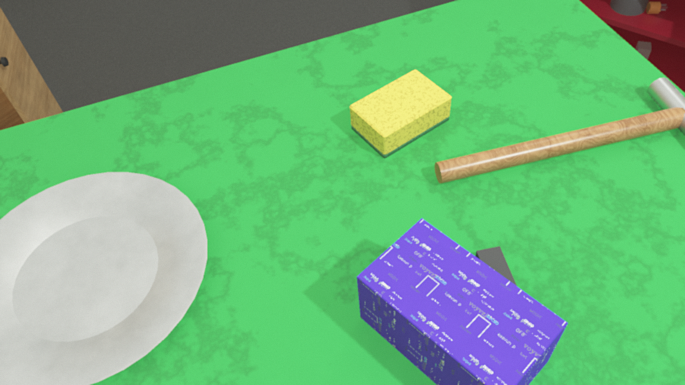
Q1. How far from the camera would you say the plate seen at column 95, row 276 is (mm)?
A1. 616 mm

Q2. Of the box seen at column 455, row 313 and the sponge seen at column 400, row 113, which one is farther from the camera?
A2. the sponge

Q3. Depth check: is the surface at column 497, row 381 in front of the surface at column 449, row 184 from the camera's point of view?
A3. yep

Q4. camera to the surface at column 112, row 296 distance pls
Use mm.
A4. 600 mm

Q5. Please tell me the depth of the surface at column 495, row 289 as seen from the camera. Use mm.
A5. 493 mm

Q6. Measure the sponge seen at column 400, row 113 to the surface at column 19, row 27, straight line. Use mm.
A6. 2436 mm

